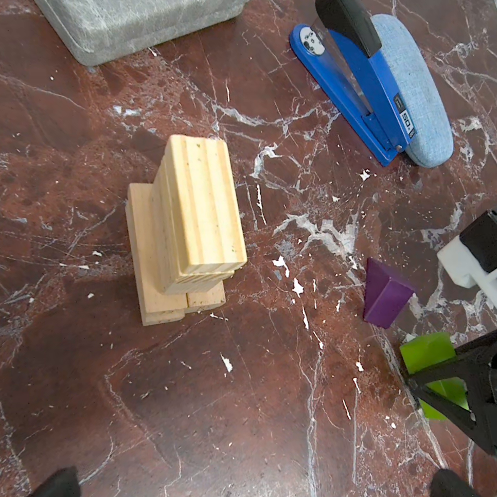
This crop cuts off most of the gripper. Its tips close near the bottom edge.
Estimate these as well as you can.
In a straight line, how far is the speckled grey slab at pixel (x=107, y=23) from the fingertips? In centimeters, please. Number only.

26

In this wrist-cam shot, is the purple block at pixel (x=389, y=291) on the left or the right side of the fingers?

right

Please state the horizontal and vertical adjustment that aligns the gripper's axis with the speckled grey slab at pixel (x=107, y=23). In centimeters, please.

left 9, then up 13

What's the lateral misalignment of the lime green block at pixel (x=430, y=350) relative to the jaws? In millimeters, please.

right 148

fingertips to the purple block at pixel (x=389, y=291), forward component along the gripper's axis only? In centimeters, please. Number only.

20

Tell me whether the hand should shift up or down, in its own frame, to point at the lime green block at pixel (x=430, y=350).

down

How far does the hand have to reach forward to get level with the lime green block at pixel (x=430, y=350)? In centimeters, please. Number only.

18

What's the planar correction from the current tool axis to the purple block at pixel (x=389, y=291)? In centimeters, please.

right 11, then down 4

